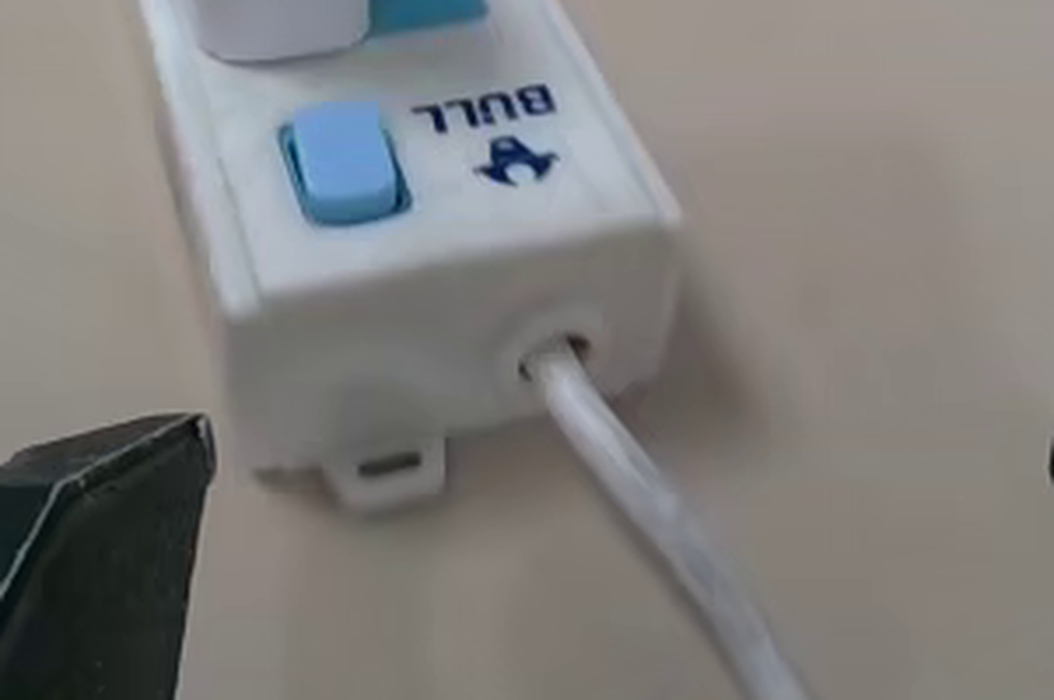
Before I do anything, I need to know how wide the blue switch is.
About 1.2 centimetres
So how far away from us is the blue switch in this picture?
About 16.5 centimetres
